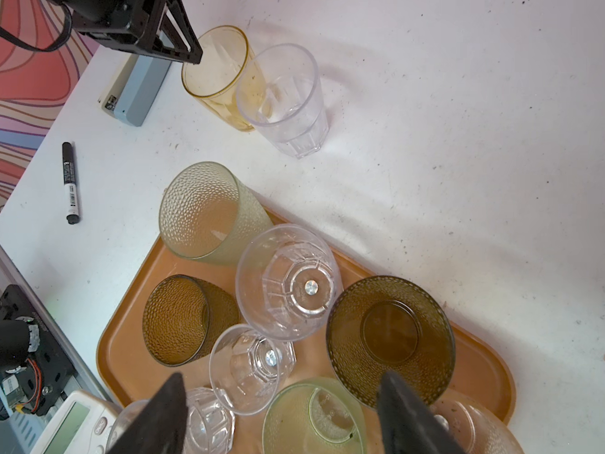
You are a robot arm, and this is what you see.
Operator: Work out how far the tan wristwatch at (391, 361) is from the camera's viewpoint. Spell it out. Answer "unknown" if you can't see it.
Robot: unknown
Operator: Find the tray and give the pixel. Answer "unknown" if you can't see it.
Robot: (122, 344)
